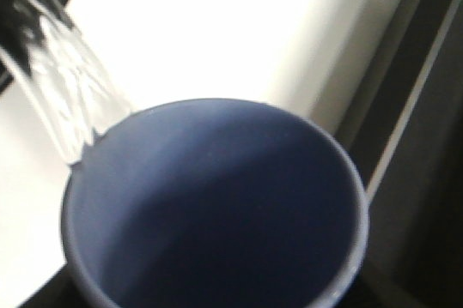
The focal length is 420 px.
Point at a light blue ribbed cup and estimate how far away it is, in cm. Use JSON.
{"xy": [215, 220], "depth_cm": 16.8}
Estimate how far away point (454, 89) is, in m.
0.349
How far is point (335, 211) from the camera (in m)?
0.128
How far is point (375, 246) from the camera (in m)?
0.322
